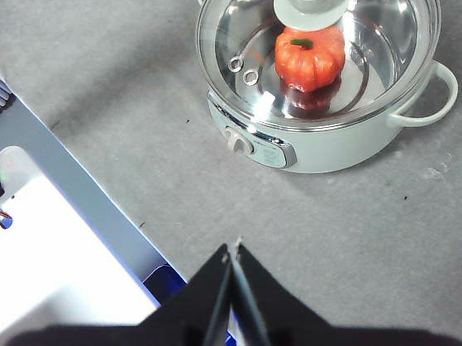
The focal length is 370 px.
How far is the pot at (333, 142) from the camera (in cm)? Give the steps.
True span ≈ 23.9 cm
Edges: (206, 79), (455, 79)
Span in pixels = 455 - 206 = 249 px
Depth = focal length * true span / span in pixels = 370 * 23.9 / 249 = 35.5 cm
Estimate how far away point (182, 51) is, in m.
0.57
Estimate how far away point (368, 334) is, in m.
0.06
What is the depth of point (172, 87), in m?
0.55
